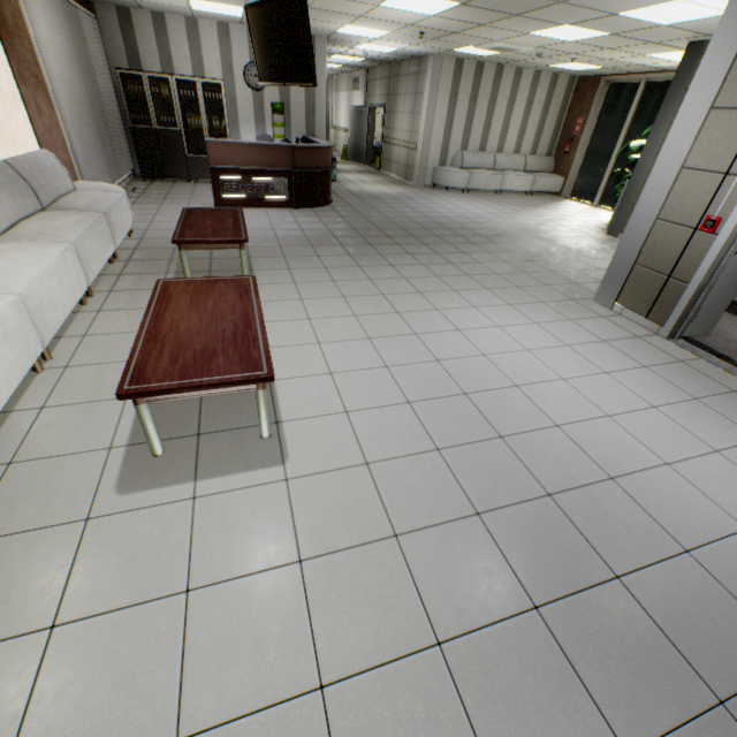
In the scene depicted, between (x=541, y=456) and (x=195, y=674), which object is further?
(x=541, y=456)

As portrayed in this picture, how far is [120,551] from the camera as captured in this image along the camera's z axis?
5.79 ft

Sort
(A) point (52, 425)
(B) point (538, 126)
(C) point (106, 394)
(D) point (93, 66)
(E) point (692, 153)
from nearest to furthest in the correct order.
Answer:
(A) point (52, 425)
(C) point (106, 394)
(E) point (692, 153)
(D) point (93, 66)
(B) point (538, 126)

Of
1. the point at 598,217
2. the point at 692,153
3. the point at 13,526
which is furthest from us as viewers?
the point at 598,217

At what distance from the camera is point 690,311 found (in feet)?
13.0

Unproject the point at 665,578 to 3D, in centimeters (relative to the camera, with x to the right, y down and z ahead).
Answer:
(150, 106, 186)

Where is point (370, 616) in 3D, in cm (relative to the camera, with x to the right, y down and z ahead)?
(1, 109, 162)

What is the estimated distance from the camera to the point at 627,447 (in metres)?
2.63

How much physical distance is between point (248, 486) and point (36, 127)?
6014 mm

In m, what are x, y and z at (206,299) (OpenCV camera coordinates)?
(-1.25, -0.53, 2.85)

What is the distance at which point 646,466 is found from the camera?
8.16 ft

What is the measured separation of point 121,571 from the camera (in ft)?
5.54

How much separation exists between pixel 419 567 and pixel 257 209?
25.6ft

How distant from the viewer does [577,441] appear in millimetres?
2639

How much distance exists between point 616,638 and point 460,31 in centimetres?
974

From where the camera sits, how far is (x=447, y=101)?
10.8 m

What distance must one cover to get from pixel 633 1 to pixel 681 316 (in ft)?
14.2

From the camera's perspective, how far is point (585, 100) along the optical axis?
37.2 ft

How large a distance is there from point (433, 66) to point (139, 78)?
7446mm

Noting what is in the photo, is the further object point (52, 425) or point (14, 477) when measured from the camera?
point (52, 425)

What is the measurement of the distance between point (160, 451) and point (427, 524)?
163cm

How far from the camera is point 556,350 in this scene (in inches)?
146

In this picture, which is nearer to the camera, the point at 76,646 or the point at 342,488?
the point at 76,646
